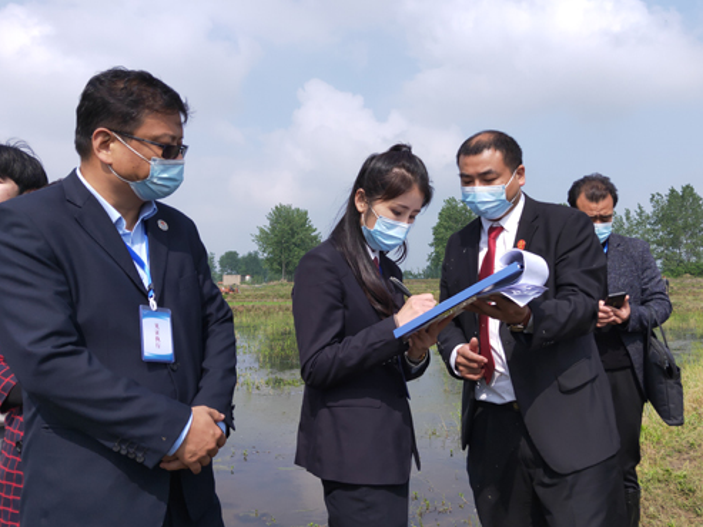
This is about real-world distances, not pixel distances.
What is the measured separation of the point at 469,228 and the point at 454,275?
0.26m

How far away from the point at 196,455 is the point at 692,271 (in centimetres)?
6036

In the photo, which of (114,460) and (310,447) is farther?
(310,447)

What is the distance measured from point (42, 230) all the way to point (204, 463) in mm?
790

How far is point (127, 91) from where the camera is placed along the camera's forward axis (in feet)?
5.89

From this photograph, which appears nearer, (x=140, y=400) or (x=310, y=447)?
(x=140, y=400)

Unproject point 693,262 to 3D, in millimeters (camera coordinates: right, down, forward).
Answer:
(37740, -69, 61957)

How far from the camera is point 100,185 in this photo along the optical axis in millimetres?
1825

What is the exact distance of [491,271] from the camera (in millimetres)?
2470

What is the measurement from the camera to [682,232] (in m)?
64.8

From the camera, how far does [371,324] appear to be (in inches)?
85.4

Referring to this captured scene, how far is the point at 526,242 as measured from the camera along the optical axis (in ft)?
7.87

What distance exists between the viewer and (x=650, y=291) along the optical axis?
133 inches

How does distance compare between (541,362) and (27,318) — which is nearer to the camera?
(27,318)

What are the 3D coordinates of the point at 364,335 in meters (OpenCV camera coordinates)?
(0.04, 0.24, 1.96)

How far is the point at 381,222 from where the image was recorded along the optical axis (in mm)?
2264

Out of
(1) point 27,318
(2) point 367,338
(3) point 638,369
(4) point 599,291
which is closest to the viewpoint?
(1) point 27,318

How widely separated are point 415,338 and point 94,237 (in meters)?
1.12

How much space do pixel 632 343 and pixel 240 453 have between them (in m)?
4.63

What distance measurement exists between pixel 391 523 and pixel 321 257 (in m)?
0.94

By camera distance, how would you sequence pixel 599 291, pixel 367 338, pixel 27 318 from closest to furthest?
pixel 27 318
pixel 367 338
pixel 599 291

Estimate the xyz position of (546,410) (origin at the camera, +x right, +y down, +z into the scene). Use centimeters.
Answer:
(75, 57, 221)

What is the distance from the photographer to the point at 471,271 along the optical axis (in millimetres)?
2571
